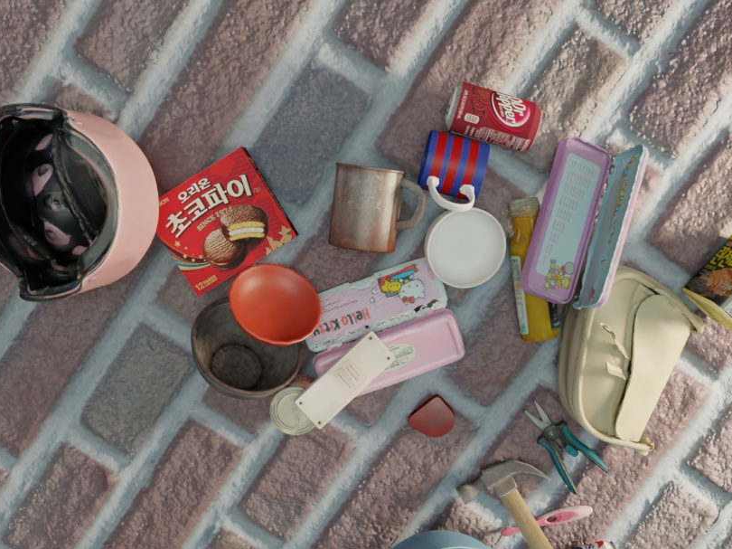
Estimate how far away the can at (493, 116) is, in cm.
105.1
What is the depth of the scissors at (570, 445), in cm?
115.4
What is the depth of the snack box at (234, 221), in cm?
108.4
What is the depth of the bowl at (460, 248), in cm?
108.1
